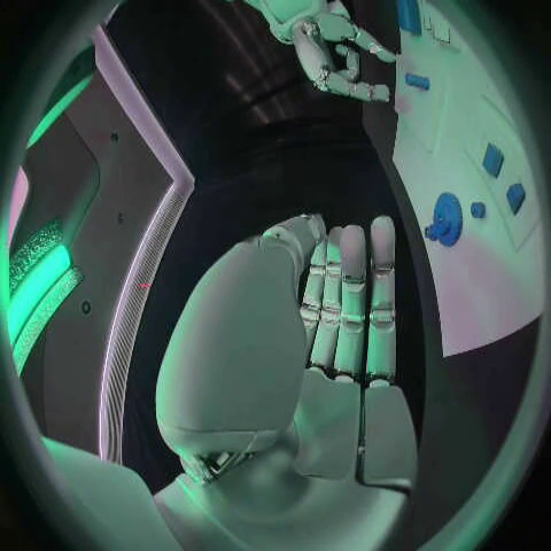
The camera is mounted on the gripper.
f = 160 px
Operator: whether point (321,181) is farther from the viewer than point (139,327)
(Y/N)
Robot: N.
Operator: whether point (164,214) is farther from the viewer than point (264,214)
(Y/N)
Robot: Y.
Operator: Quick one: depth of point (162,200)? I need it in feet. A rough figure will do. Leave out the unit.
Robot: 4
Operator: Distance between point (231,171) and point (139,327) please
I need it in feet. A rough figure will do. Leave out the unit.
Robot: 5
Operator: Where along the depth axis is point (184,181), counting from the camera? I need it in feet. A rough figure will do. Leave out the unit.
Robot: 5
